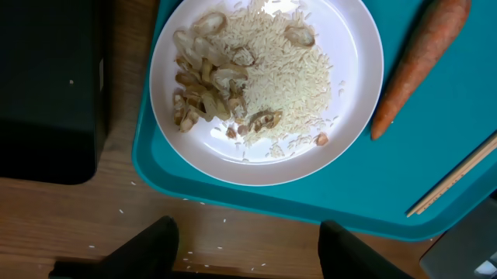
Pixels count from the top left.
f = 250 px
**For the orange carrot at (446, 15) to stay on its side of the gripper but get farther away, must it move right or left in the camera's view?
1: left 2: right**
2

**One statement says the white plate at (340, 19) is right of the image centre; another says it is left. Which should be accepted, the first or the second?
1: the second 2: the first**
2

